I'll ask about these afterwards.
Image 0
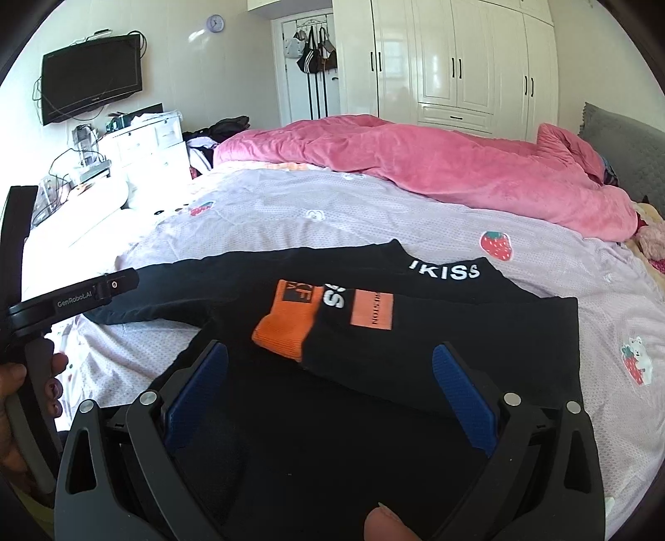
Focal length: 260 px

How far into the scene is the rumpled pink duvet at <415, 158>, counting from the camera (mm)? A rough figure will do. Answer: 516 mm
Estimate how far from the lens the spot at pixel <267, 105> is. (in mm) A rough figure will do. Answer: 2662 mm
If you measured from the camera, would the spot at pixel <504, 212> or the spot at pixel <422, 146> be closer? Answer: the spot at pixel <504, 212>
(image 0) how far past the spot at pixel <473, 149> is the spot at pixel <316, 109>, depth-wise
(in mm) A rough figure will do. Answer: 2421 mm
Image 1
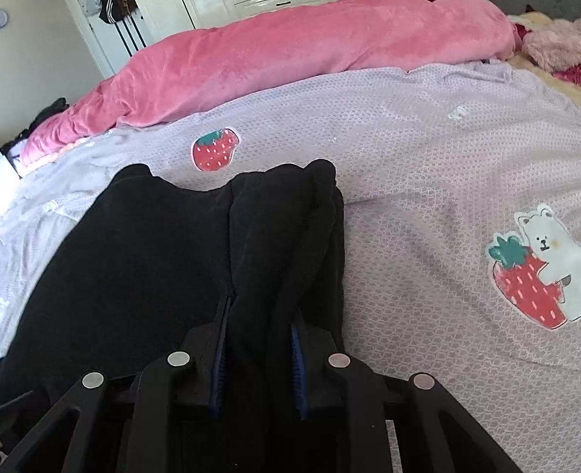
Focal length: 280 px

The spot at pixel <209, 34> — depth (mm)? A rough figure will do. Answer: 379 mm
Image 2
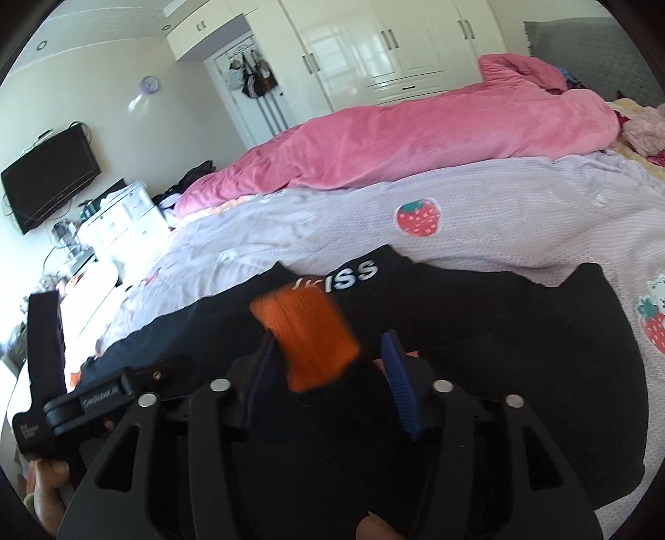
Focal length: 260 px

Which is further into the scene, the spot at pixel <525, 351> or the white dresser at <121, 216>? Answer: the white dresser at <121, 216>
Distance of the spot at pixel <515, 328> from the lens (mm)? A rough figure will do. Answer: 143 mm
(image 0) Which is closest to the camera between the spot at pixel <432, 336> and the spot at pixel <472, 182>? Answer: the spot at pixel <432, 336>
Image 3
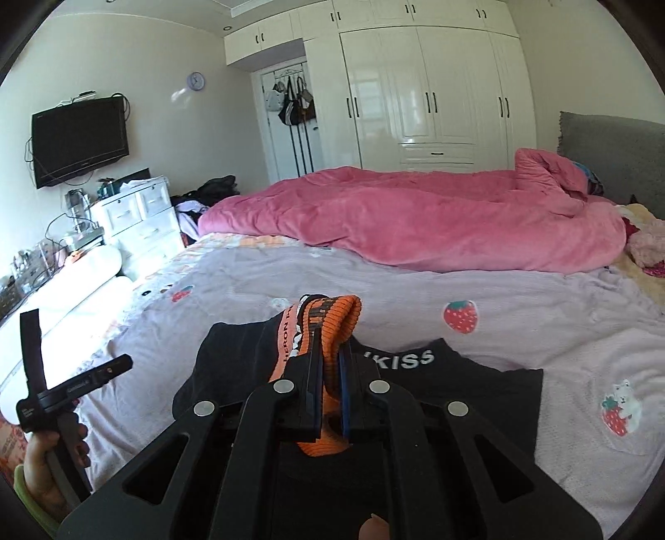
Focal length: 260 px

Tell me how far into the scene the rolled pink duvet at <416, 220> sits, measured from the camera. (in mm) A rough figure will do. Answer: 512 mm
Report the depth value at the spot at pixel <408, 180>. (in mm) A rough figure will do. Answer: 1165 mm
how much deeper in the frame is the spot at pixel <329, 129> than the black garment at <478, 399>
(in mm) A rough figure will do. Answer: 2150 mm
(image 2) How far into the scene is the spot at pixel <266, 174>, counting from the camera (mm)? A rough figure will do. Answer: 631 mm
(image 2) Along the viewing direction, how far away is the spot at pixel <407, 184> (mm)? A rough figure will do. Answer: 368 mm
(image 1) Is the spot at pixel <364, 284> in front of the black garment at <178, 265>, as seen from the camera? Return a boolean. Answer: false
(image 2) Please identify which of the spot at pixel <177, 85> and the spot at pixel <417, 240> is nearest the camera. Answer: the spot at pixel <417, 240>
